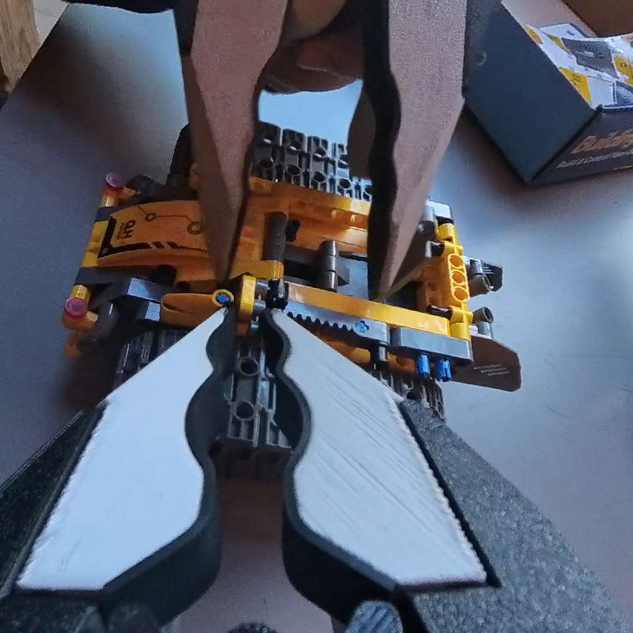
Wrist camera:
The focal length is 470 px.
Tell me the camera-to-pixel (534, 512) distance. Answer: ~7.7 cm
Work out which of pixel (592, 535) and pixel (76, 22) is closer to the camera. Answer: Pixel (592, 535)
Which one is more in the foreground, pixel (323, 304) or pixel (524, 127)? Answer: Pixel (323, 304)
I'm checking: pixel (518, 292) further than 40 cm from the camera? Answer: No
